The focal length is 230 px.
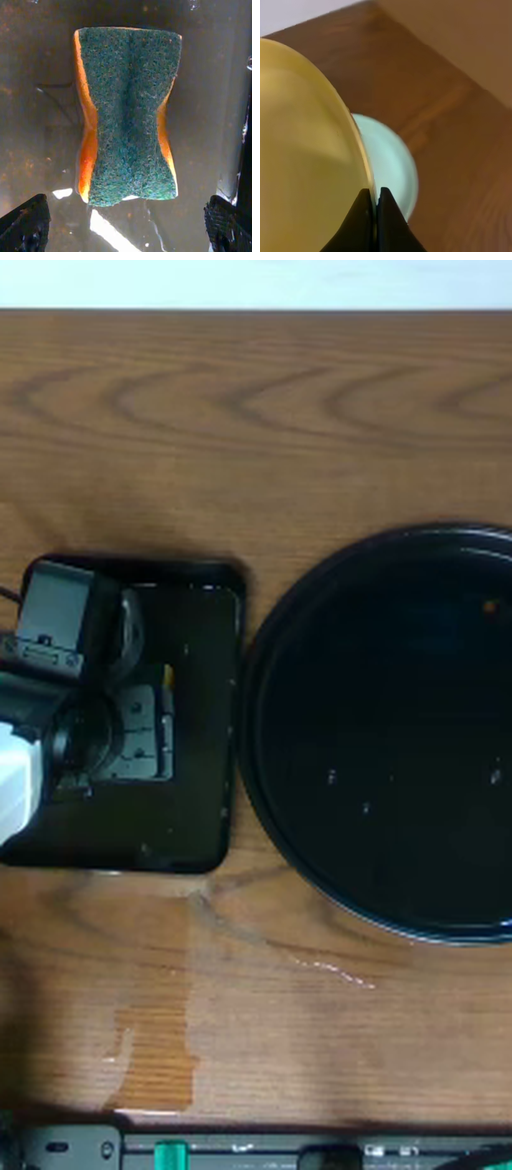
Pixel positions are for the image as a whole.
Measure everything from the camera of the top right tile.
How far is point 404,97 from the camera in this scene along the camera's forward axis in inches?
16.50

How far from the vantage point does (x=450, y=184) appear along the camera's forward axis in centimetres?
34.4

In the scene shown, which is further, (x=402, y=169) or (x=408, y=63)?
(x=408, y=63)

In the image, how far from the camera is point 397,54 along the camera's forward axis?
0.48 meters

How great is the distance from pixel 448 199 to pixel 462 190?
29 mm

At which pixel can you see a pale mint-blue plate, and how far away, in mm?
(391, 168), 329 mm

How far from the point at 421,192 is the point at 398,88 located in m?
0.19

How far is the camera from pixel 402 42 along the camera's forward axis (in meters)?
0.51

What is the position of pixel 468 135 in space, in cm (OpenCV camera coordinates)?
(14.2, 1.6, 40.3)

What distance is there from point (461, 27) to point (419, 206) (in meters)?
0.36

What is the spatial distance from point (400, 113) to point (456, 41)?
213 mm

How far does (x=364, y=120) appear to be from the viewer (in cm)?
35.5

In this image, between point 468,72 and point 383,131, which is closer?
point 383,131

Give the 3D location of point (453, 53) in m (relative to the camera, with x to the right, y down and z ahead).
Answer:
(0.144, -0.158, 0.499)

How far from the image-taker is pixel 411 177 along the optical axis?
327mm

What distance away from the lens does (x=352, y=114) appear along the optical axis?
1.209 feet

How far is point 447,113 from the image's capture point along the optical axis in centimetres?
41.9
